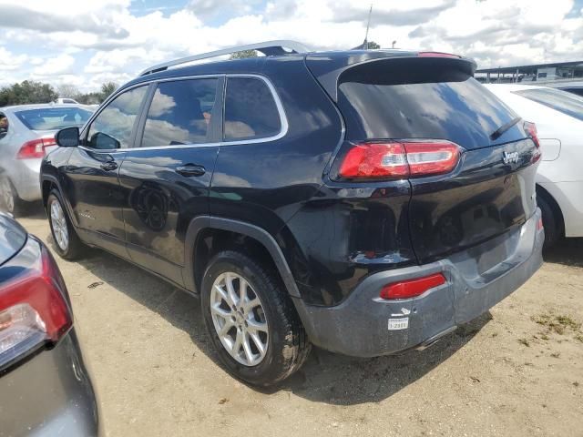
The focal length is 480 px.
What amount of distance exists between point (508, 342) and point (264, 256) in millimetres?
1716

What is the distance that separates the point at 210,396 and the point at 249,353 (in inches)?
12.9

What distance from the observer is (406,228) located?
82.1 inches

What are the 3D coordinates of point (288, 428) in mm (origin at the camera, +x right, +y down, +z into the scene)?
(-16, 1061, 2436)

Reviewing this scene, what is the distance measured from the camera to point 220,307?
286 cm

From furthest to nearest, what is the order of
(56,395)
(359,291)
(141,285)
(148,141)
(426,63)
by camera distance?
(141,285) → (148,141) → (426,63) → (359,291) → (56,395)

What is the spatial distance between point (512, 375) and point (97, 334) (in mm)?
2760

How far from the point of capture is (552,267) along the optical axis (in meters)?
4.27

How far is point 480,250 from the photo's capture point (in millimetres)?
2410

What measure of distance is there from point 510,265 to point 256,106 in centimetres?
160

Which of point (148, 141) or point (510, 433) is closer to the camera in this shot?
point (510, 433)

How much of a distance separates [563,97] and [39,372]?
5.10 meters

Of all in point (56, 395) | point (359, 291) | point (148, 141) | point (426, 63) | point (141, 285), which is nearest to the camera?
point (56, 395)

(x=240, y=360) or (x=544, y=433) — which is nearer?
(x=544, y=433)

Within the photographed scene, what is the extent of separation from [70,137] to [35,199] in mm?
2952

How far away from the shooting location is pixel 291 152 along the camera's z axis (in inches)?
90.5

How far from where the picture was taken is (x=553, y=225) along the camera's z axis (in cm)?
408

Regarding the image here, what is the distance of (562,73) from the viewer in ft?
88.1

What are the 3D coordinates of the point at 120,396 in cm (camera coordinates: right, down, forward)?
(-98, 102, 275)

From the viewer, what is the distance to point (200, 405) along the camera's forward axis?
8.66 feet

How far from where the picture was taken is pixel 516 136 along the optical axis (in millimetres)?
2682

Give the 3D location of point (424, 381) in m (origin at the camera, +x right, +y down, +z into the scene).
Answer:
(0.75, 0.93, 2.74)

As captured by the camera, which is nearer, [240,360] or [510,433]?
[510,433]
